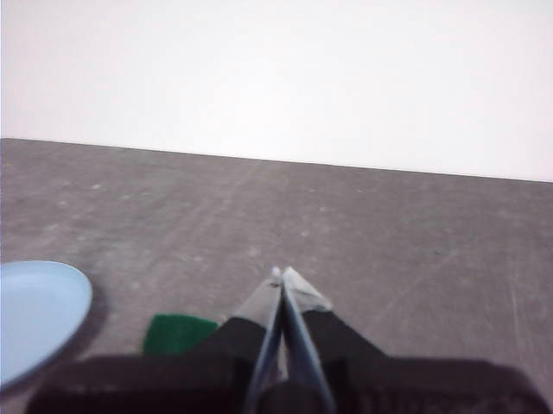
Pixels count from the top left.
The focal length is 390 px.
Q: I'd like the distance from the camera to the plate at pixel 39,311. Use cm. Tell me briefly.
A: From the lens, the plate at pixel 39,311 is about 43.4 cm away.
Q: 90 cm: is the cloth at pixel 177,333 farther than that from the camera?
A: No.
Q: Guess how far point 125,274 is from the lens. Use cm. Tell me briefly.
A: The camera sees point 125,274 at a depth of 49.9 cm.
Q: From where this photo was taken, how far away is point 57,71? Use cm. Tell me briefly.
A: From where the picture was taken, point 57,71 is about 85.0 cm away.
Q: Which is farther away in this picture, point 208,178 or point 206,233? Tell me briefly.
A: Between point 208,178 and point 206,233, the more distant from the lens is point 208,178.
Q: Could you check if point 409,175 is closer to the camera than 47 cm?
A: No.
